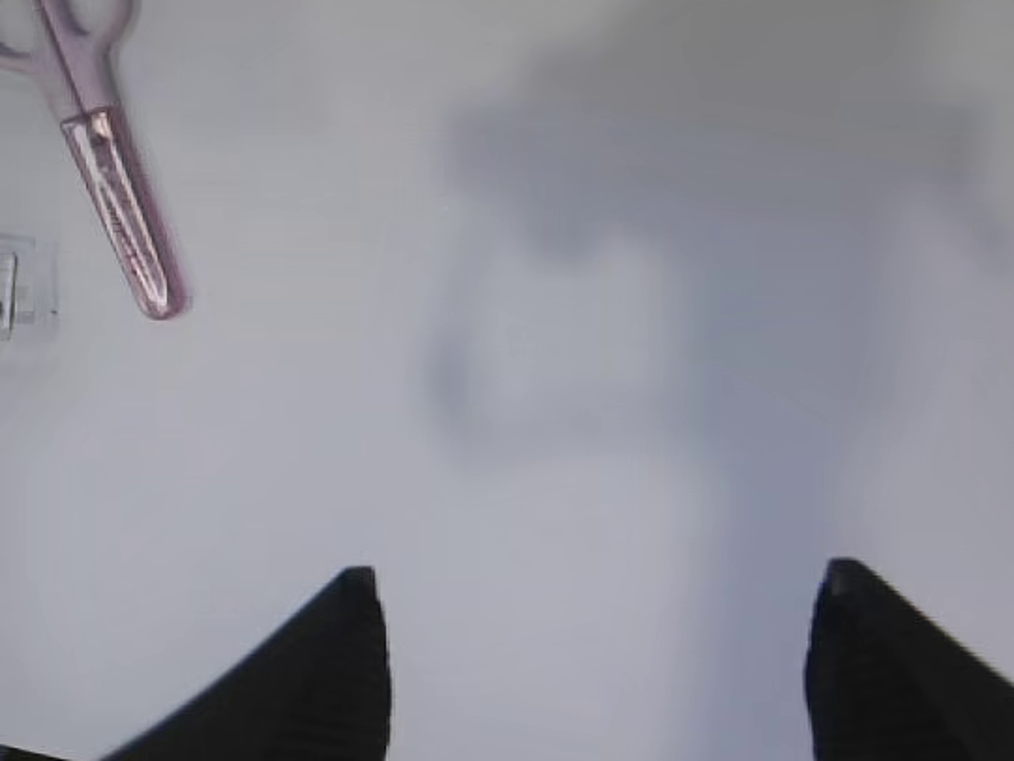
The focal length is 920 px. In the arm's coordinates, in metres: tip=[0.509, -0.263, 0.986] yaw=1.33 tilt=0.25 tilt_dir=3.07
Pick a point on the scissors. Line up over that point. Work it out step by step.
Scissors: pixel (68, 60)
Going straight down, the gripper lands at: (609, 368)
Offset right in the image ≈ -0.174 m
Offset up in the image ≈ 0.100 m
Image right, in the arm's axes = (cos(yaw), sin(yaw)) = (cos(1.33), sin(1.33)) = (0.238, 0.971)
Image up, in the arm's axes = (-sin(yaw), cos(yaw)) = (-0.971, 0.238)
Move = offset right × image right + offset up × image up = -0.174 × (0.238, 0.971) + 0.100 × (-0.971, 0.238) = (-0.139, -0.145) m
Goal = tip + move = (0.509, -0.263) + (-0.139, -0.145) = (0.370, -0.408) m
Distance to move = √((-0.139)² + (-0.145)²) = 0.201 m
Lined up before moving (within 0.02 m)? 0.201 ≥ 0.02, so no
